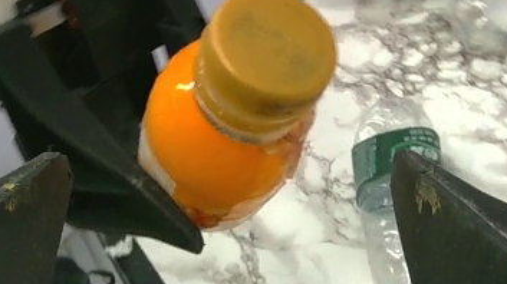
> Tell me if the cap seen at (267,49) would slide into a 50mm opening without touching the sides. Yes or no?
Yes.
> dist the cap seen at (267,49) to the bottle seen at (229,111)?
21mm.
> quick check: the bottle seen at (229,111) or the green label seen at (372,154) closer to cam?
The bottle.
